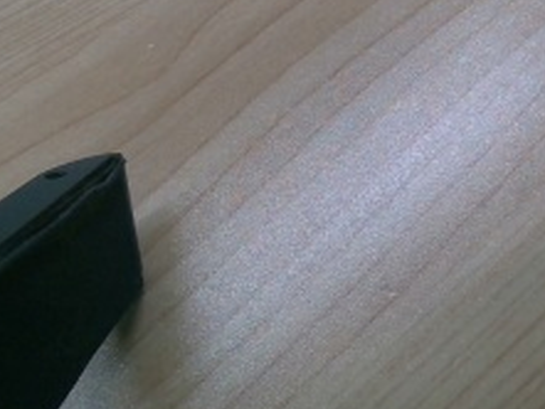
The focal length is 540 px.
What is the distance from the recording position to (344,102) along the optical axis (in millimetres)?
108

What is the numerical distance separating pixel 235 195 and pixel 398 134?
0.03 metres

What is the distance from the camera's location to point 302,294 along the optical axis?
9.6 cm

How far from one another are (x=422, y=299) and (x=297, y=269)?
0.02 m

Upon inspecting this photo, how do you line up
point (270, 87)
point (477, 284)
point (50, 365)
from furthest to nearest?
point (270, 87) → point (477, 284) → point (50, 365)

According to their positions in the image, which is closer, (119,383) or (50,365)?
(50,365)

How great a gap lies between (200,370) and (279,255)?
23 millimetres

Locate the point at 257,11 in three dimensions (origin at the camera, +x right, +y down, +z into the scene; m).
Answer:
(-0.003, -0.043, 0.119)

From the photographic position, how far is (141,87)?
0.381ft

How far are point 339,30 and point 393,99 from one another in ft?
0.07

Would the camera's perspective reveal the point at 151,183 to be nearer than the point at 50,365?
No

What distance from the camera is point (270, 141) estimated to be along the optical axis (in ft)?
0.35

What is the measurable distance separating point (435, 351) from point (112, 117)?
7.8 centimetres

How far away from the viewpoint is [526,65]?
10.5cm

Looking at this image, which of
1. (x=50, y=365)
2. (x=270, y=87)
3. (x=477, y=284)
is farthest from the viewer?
(x=270, y=87)

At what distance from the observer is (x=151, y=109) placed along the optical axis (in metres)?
0.11

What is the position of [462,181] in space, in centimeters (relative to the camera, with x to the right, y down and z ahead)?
(3.6, -0.4, 9.8)

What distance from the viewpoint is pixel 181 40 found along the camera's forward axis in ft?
0.39

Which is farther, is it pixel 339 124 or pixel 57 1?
pixel 57 1

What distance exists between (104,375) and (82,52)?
0.220ft

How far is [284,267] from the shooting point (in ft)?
0.32

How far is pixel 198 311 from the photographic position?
9.8 centimetres

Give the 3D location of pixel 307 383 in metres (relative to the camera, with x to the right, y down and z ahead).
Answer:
(0.006, 0.030, 0.091)
